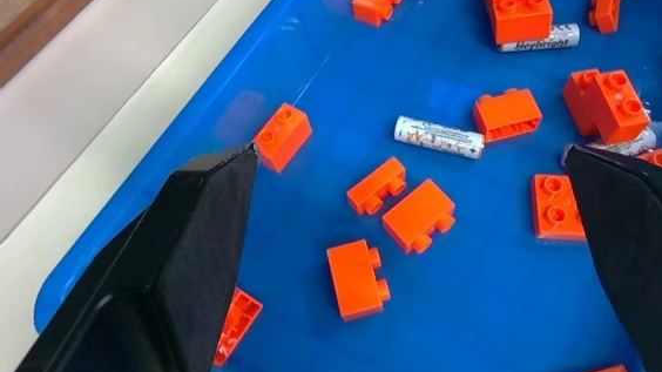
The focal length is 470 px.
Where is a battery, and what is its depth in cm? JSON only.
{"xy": [438, 137], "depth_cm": 23.3}
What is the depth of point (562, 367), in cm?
18.9
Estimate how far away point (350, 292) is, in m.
0.196
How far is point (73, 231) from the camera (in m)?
0.231
